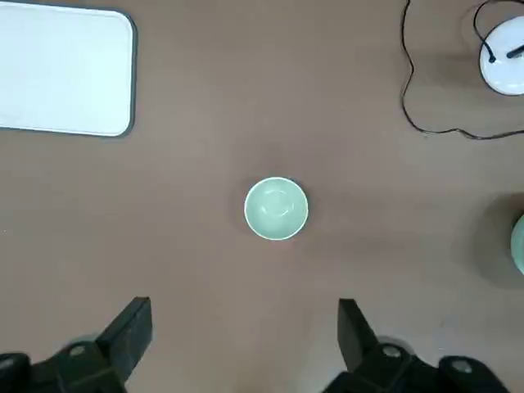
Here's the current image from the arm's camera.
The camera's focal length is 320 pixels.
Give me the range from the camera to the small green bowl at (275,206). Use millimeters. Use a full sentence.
The small green bowl at (275,206) appears at a camera distance of 638 mm.
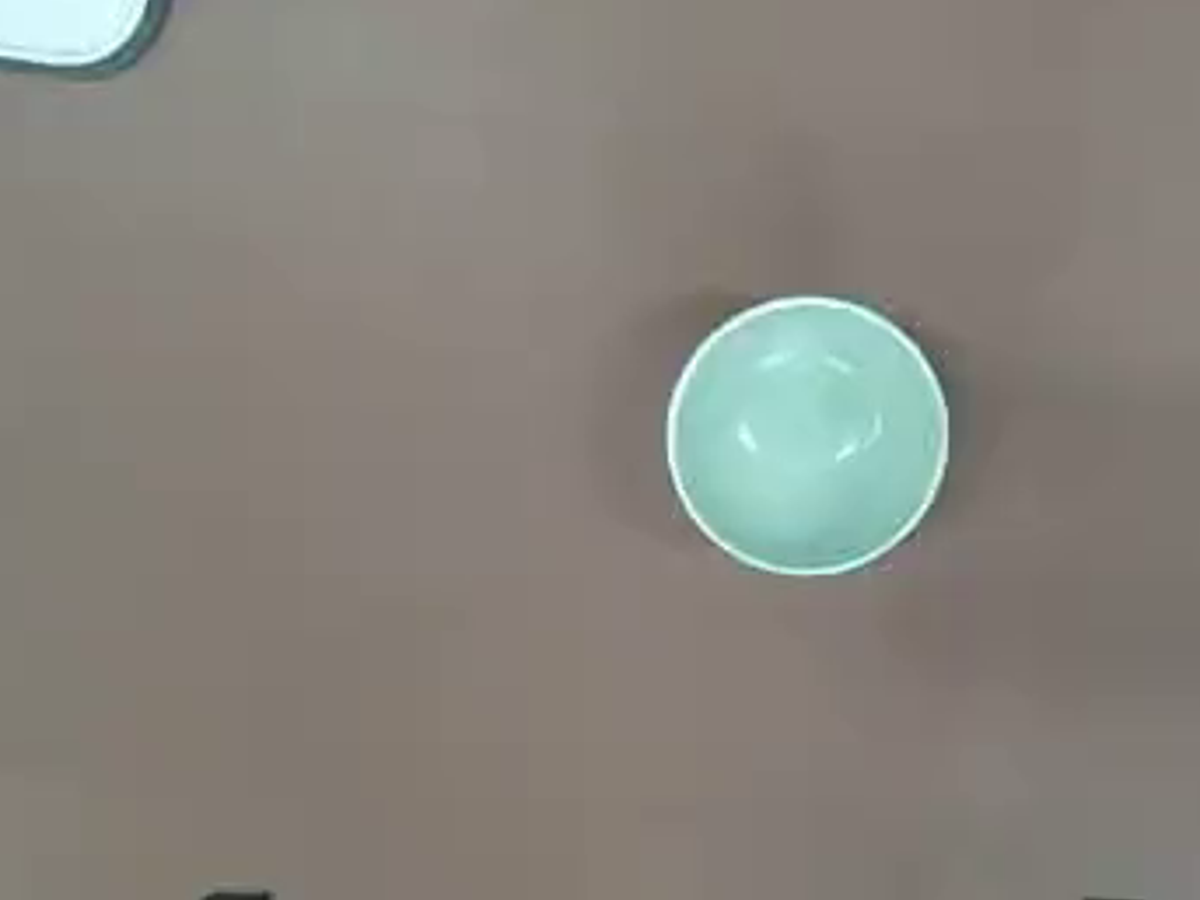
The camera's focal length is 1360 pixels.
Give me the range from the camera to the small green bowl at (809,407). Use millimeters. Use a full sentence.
The small green bowl at (809,407) appears at a camera distance of 615 mm.
